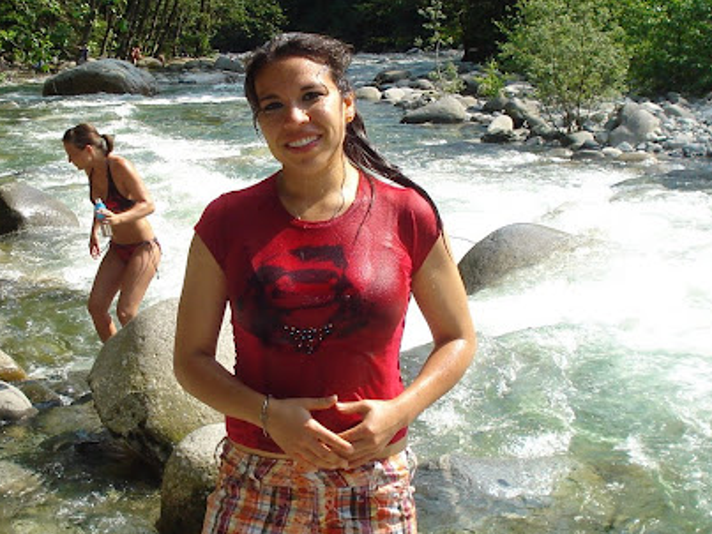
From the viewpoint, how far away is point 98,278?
23.0ft

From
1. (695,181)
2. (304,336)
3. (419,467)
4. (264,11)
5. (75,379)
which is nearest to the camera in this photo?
(304,336)

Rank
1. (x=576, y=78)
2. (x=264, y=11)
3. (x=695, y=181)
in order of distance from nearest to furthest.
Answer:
(x=695, y=181) → (x=576, y=78) → (x=264, y=11)

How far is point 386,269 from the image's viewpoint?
2332 millimetres

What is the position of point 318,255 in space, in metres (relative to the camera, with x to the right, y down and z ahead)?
(-0.08, -0.02, 2.30)

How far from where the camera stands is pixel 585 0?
1774 cm

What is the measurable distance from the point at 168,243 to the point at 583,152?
7.04 meters

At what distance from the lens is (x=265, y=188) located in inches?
95.1

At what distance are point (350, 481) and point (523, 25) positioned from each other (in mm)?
16957

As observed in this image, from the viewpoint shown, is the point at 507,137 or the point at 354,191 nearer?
the point at 354,191

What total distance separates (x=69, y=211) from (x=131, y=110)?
40.4ft

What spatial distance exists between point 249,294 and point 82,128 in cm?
484

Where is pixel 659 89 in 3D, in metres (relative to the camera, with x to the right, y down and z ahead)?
(5.45, -3.21, 20.61)

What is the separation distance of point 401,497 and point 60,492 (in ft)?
11.0

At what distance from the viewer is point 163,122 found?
69.8 feet

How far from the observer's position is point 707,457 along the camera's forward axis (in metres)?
5.67

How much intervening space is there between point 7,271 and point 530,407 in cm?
558

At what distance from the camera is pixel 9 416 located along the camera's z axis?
6228 millimetres

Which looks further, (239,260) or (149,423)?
(149,423)

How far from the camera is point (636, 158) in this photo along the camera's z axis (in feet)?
49.5

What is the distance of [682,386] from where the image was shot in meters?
6.60

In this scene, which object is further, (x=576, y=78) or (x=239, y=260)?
(x=576, y=78)

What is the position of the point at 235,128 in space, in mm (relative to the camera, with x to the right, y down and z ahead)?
(-2153, -2485, 19974)
